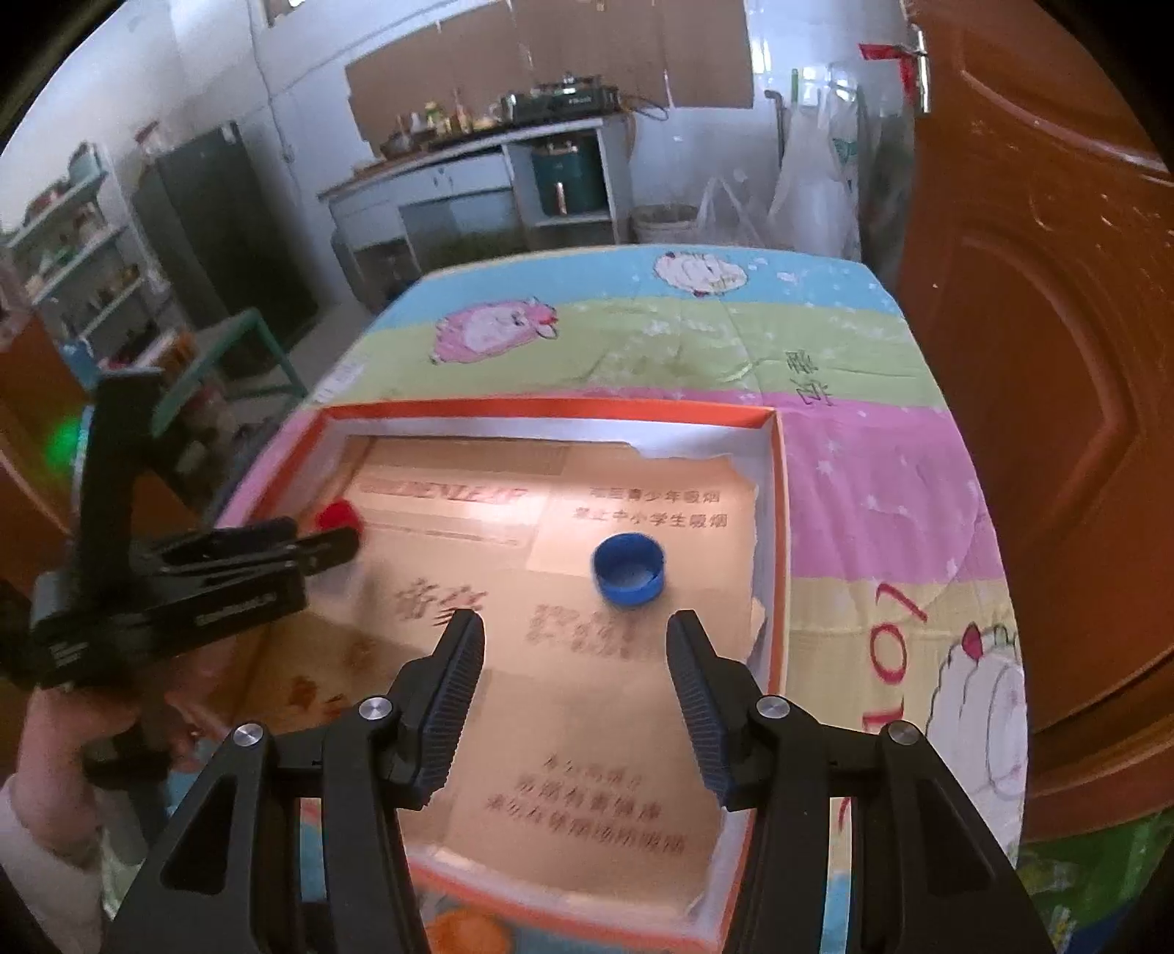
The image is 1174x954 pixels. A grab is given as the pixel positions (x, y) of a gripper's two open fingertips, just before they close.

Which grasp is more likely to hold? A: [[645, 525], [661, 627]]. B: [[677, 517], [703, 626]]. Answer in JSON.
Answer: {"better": "A", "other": "slips"}

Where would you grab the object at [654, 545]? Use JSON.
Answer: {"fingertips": [[571, 588], [690, 564]]}

